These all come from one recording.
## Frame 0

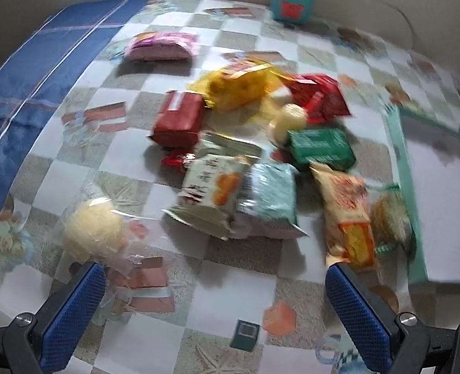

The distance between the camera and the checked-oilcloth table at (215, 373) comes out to seventeen centimetres.
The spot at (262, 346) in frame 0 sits eighteen centimetres from the camera.
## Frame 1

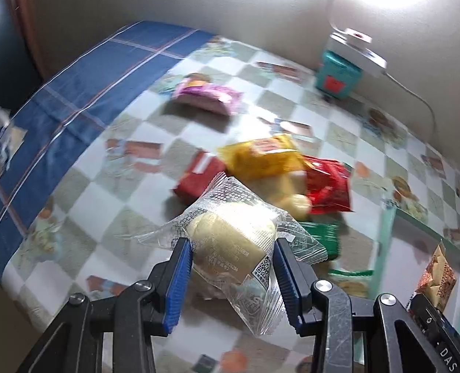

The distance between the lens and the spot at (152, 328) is six centimetres.
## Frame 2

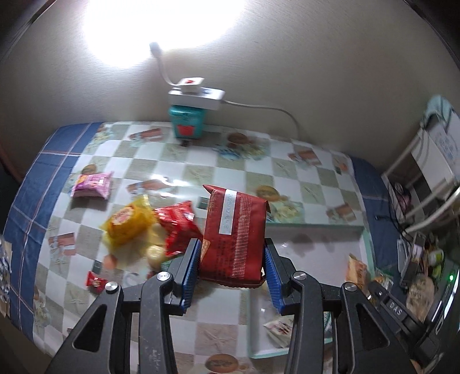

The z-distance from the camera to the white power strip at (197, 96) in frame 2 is thirty-two centimetres.
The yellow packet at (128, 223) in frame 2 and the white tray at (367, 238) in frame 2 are forty-nine centimetres apart.
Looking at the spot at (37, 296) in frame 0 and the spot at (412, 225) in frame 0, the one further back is the spot at (412, 225) in frame 0.
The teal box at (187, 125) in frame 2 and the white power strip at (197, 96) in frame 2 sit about eight centimetres from each other.
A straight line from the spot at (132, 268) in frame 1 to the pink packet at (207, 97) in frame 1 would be twenty-five centimetres long.
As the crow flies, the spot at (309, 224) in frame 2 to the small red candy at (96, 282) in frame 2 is forty centimetres.
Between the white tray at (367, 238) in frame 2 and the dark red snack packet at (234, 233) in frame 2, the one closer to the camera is the dark red snack packet.
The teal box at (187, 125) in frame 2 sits thirty-seven centimetres from the camera.
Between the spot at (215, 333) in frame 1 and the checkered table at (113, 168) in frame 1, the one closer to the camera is the spot at (215, 333) in frame 1.
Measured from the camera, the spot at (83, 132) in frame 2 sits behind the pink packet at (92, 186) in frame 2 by twelve centimetres.
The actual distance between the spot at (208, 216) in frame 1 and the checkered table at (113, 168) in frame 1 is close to twenty-two centimetres.
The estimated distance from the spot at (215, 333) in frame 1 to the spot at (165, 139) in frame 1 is twenty-six centimetres.
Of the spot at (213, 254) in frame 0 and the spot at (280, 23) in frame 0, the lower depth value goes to the spot at (213, 254) in frame 0.
